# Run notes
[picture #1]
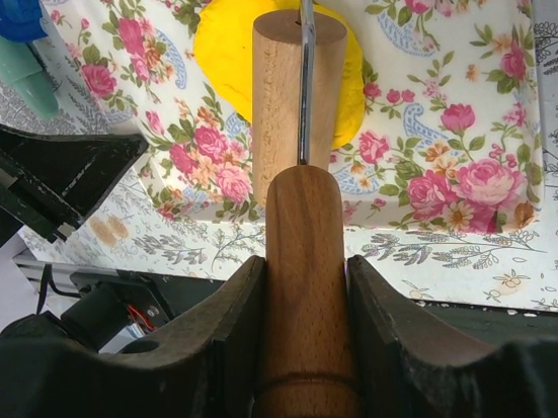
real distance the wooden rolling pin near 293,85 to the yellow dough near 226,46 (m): 0.070
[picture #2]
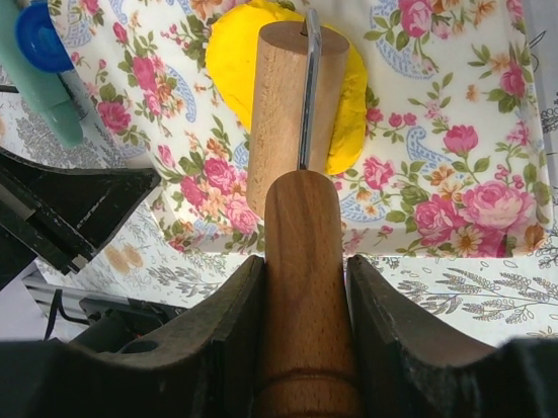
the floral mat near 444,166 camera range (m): 0.211
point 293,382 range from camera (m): 0.103
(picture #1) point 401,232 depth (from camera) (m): 0.264
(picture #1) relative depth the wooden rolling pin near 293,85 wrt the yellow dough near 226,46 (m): -0.051
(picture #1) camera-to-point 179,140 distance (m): 0.332
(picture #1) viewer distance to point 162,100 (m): 0.317
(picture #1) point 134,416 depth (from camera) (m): 0.051
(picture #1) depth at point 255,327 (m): 0.119
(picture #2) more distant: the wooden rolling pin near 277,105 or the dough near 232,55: dough
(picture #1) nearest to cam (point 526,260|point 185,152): point 526,260
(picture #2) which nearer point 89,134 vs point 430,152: point 430,152
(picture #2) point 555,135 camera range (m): 0.177
